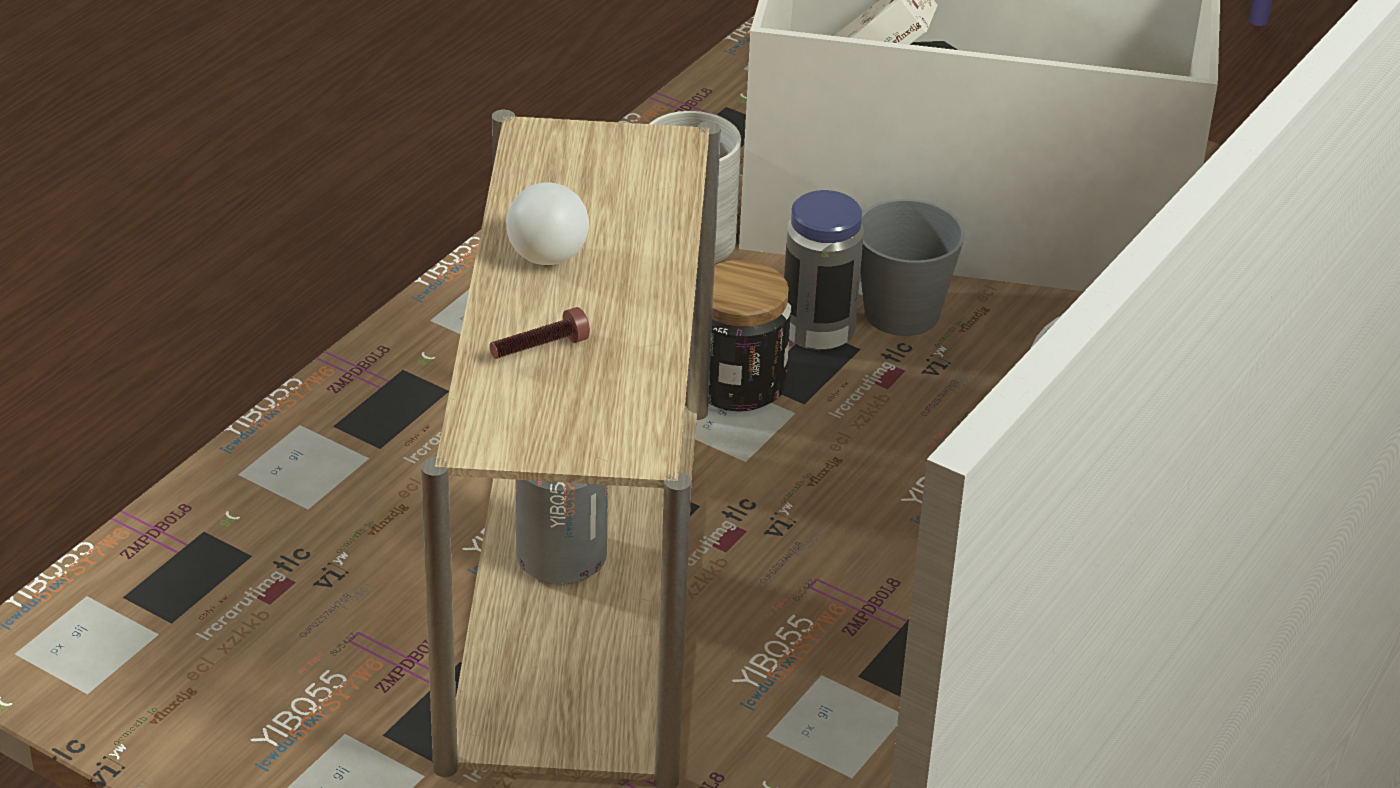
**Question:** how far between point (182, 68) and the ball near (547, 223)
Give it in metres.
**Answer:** Just about 2.13 m.

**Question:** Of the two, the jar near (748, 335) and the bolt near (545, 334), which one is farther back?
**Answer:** The jar lies farther out.

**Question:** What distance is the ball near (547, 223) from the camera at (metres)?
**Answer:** The ball near (547, 223) sits about 1.86 m away.

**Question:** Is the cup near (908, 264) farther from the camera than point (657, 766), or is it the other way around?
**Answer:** The cup near (908, 264) is the more distant one.

